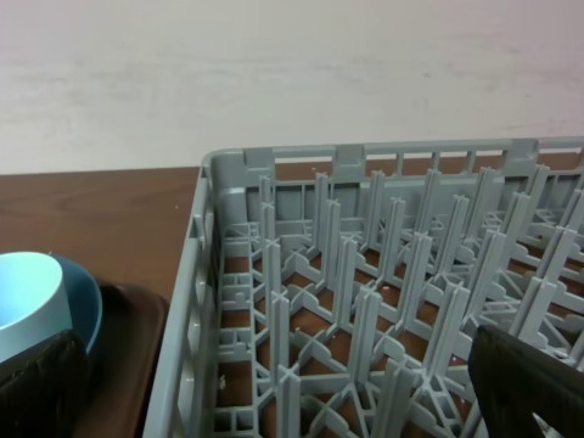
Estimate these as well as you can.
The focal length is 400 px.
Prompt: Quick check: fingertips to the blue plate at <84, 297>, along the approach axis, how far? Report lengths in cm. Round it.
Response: 18

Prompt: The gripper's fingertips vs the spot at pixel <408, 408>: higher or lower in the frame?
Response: higher

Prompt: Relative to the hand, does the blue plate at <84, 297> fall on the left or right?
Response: left

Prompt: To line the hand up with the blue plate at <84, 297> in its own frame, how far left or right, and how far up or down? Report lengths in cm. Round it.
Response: left: 14; down: 11

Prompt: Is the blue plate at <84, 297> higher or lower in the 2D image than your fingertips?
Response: higher

